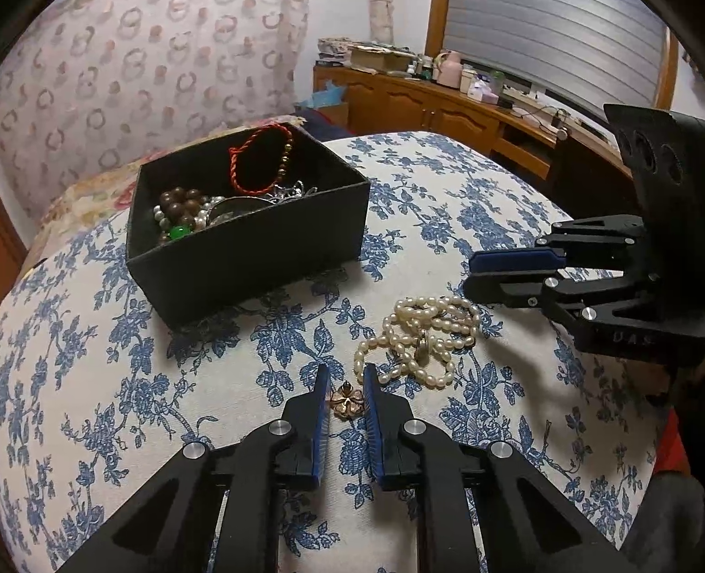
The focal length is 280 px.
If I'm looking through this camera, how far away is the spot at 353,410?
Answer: Around 0.120m.
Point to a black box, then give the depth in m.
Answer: 247,248, 0.129m
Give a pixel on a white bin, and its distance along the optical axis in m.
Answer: No white bin in view, so I can't say.
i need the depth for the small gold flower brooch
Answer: It's about 0.123m away.
